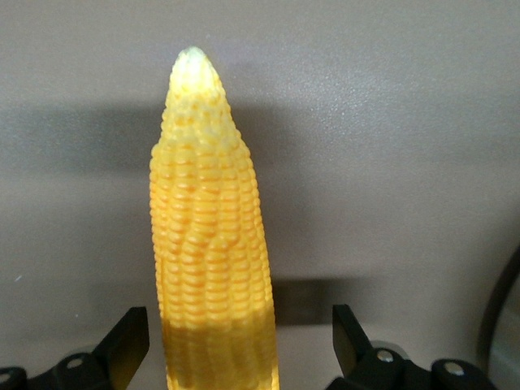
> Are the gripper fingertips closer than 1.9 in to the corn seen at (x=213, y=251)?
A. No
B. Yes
A
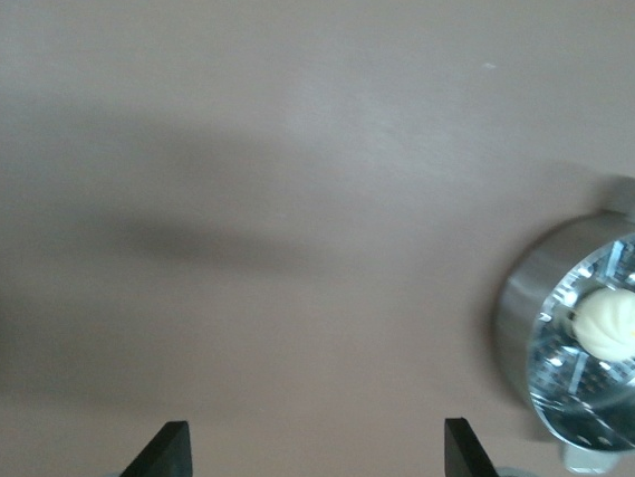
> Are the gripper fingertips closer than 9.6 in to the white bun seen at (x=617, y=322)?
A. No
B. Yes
A
